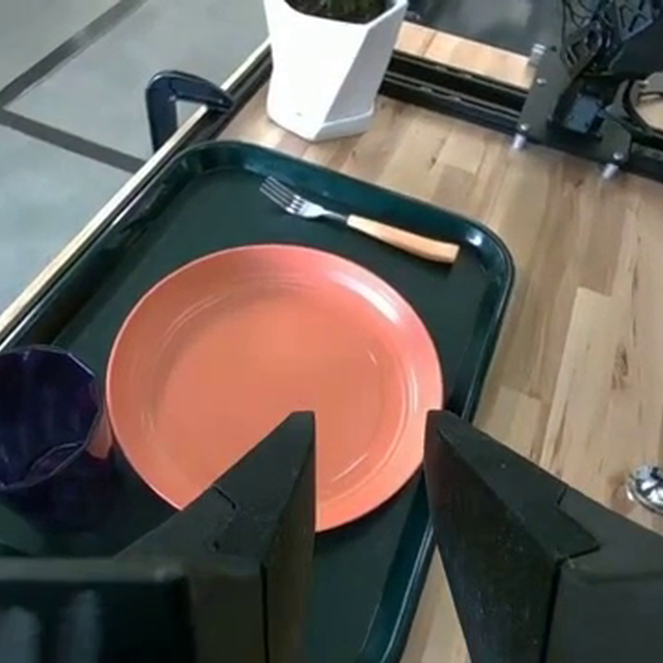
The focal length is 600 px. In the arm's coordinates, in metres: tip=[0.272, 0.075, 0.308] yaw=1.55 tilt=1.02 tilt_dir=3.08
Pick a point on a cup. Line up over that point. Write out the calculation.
Cup: pixel (21, 439)
Spot straight below the gripper: below the picture
Error right in the picture ≈ -0.195 m
Error up in the picture ≈ 0.137 m
Picture right, in the arm's axes = (cos(yaw), sin(yaw)) = (cos(1.55), sin(1.55)) = (0.021, 1.000)
Picture up, in the arm's axes = (-sin(yaw), cos(yaw)) = (-1.000, 0.021)
Move = error right × picture right + error up × picture up = -0.195 × (0.021, 1.000) + 0.137 × (-1.000, 0.021) = (-0.141, -0.192) m
New position = tip + move = (0.272, 0.075) + (-0.141, -0.192) = (0.131, -0.117) m
Length of the move = √((-0.141)² + (-0.192)²) = 0.238 m
Already lined up (within 0.02 m)? 0.238 ≥ 0.02, so no
